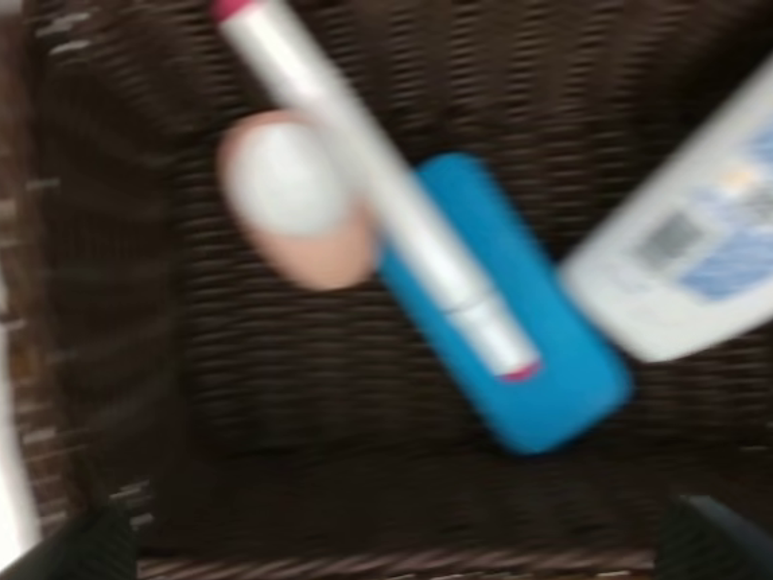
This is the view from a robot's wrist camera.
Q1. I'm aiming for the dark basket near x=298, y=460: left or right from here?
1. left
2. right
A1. 1. left

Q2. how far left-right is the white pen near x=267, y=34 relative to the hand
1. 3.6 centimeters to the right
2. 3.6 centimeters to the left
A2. 2. 3.6 centimeters to the left

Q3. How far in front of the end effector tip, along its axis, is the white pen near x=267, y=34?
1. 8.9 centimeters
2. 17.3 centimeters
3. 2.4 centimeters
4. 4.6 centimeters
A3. 2. 17.3 centimeters

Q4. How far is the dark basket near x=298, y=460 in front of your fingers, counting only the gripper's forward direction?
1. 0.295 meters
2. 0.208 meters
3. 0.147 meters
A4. 3. 0.147 meters

